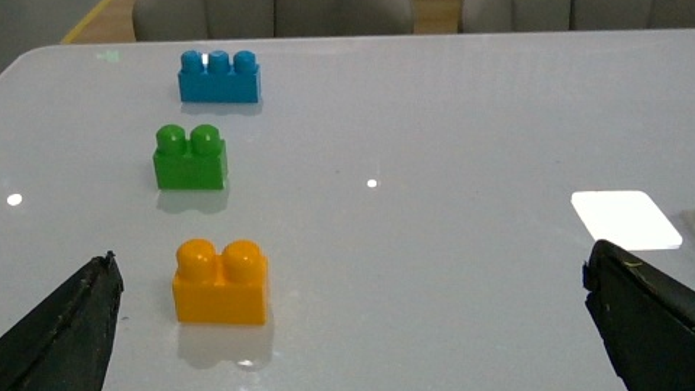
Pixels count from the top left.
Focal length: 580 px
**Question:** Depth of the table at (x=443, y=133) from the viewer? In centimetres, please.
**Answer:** 63.8 centimetres

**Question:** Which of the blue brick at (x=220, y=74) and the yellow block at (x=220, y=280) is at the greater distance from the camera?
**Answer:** The blue brick

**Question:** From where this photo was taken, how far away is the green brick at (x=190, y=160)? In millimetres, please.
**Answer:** 534 millimetres

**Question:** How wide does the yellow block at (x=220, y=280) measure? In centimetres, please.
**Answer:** 6.5 centimetres

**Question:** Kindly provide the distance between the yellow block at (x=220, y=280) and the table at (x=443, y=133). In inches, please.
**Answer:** 13.4 inches

